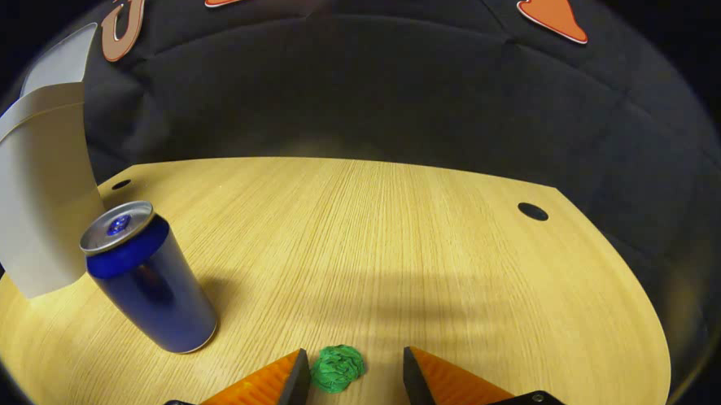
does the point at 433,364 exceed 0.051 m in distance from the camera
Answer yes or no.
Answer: Yes.
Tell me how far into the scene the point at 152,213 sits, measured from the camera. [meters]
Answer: 0.108
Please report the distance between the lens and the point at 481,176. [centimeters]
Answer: 44.2
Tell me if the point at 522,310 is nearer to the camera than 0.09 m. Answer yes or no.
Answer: No.
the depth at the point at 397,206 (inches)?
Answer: 12.9
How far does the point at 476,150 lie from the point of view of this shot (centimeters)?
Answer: 42.0
